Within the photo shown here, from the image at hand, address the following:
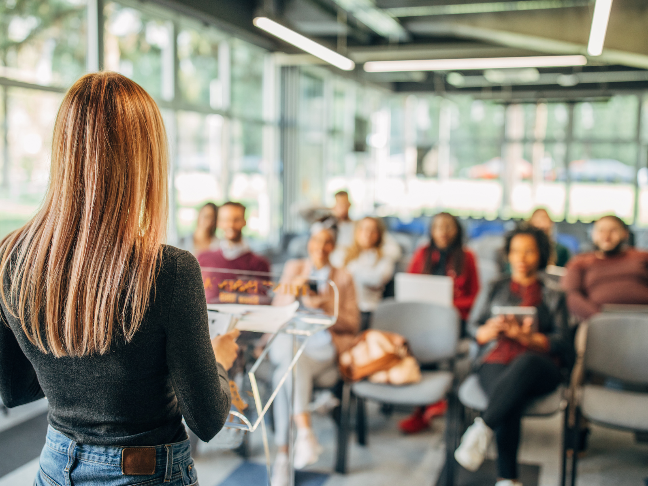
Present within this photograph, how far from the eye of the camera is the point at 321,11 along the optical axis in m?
8.27

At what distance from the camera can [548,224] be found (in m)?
5.89

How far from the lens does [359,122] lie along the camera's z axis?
937 centimetres

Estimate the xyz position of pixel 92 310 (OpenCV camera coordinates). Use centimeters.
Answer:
(-40, 12, 100)

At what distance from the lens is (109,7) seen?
5.34 metres

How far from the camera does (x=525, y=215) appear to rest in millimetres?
13259

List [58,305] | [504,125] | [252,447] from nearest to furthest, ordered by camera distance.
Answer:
[58,305], [252,447], [504,125]

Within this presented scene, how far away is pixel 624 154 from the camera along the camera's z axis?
41.2 feet

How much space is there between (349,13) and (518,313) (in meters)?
6.82

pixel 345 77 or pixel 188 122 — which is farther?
pixel 345 77

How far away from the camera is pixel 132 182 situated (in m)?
1.02

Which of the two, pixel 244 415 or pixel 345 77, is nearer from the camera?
pixel 244 415

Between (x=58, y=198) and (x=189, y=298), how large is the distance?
0.29 meters

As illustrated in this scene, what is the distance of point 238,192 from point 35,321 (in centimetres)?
701

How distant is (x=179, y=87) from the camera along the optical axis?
6.43 meters

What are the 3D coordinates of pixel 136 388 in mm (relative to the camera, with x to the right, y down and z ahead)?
(-349, 270, 1071)

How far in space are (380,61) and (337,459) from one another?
16.4 feet

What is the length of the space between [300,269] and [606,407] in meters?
1.82

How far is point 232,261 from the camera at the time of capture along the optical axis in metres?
4.02

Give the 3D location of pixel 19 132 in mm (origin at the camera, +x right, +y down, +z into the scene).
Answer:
(-2425, -881, 4577)

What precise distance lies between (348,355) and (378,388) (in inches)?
9.9

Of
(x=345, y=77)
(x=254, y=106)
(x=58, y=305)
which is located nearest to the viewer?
(x=58, y=305)

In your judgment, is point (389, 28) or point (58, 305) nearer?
point (58, 305)
